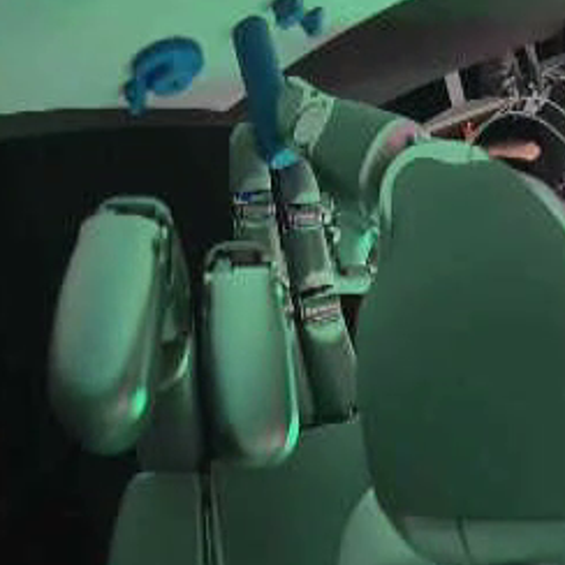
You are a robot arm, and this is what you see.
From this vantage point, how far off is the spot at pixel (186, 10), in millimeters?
approximately 188 mm

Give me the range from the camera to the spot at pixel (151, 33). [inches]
approximately 7.8 in

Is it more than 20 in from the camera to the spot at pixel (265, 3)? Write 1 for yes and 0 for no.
0

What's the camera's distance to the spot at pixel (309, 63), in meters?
approximately 0.347 m

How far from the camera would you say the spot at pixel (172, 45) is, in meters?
approximately 0.215 m

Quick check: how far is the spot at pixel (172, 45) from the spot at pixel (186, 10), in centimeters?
approximately 3.3 cm

